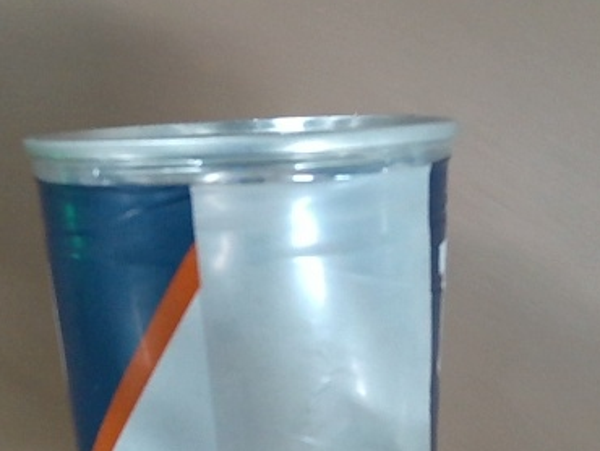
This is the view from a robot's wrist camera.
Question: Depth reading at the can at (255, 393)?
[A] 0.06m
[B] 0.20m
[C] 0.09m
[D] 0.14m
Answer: C

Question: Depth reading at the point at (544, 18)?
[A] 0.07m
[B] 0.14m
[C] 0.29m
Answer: C

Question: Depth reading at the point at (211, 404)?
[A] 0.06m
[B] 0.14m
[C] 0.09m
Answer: C

